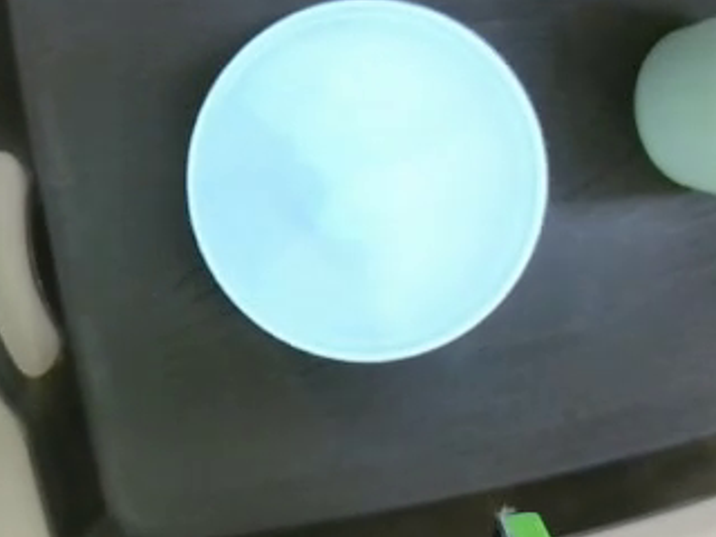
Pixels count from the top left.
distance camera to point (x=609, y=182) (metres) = 0.34
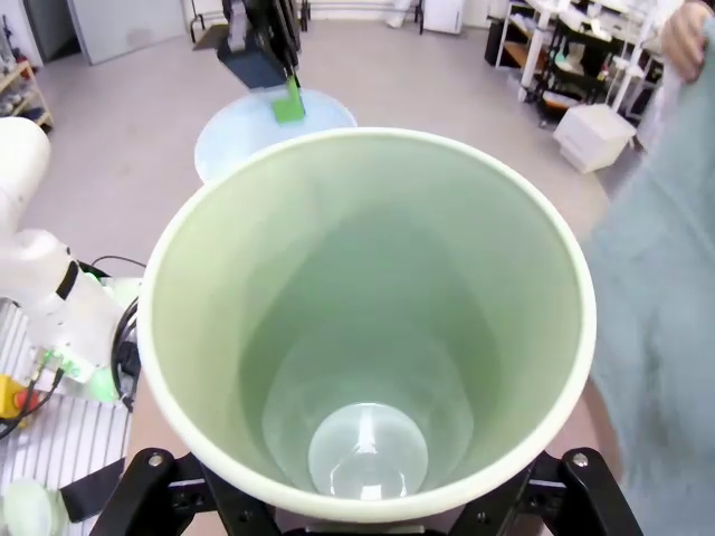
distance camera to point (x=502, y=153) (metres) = 2.09
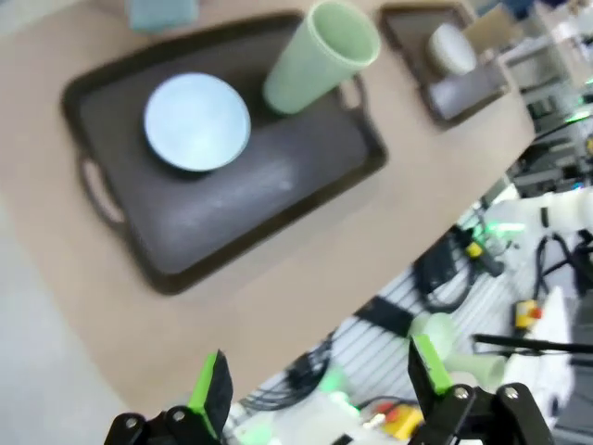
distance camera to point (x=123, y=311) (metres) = 0.35
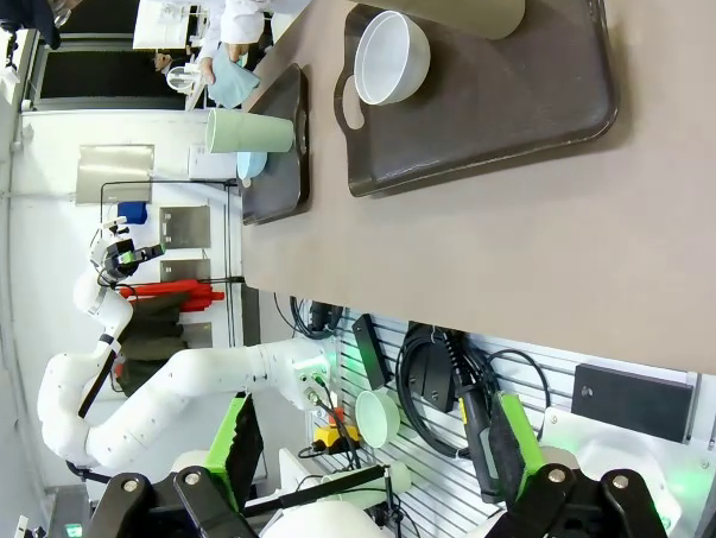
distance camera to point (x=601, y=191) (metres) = 0.29
